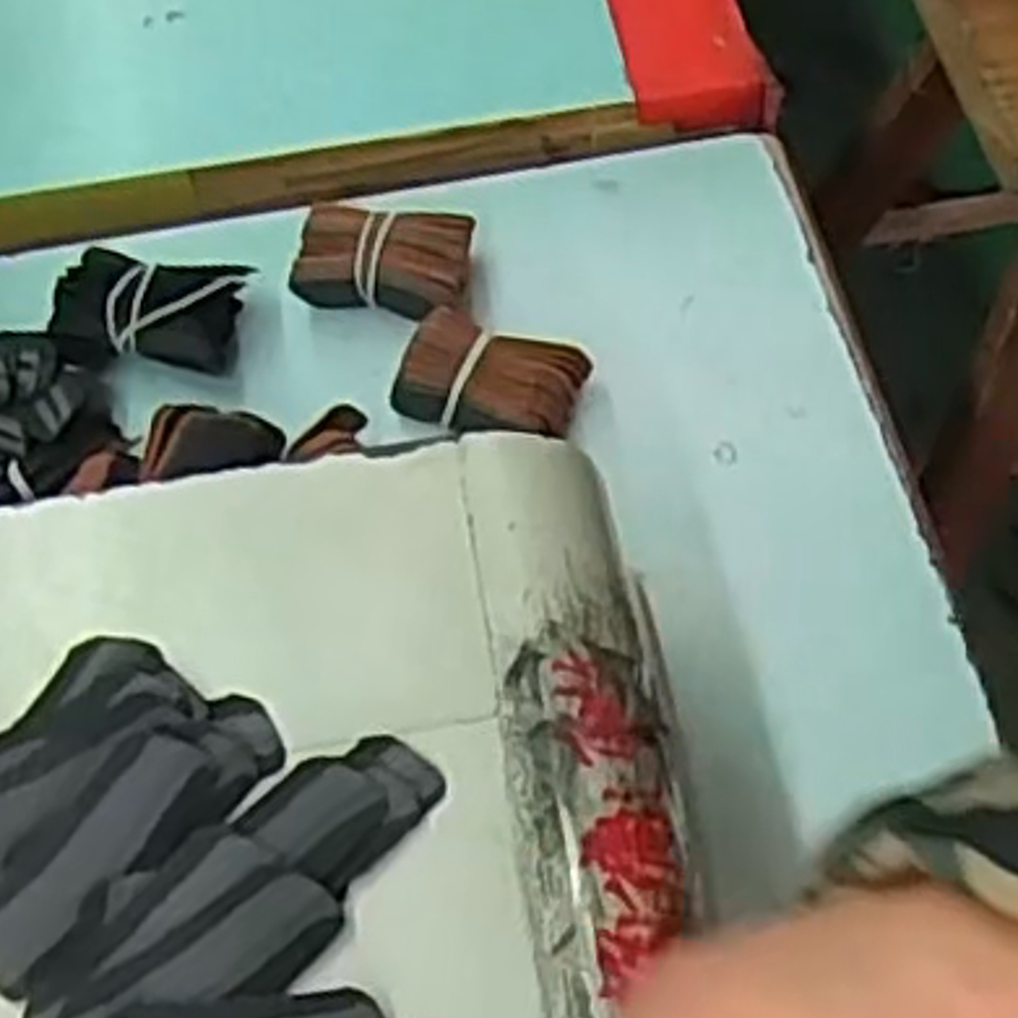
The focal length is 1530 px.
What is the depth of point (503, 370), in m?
0.604
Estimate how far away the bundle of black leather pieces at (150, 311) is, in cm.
63.5
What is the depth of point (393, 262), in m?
0.636
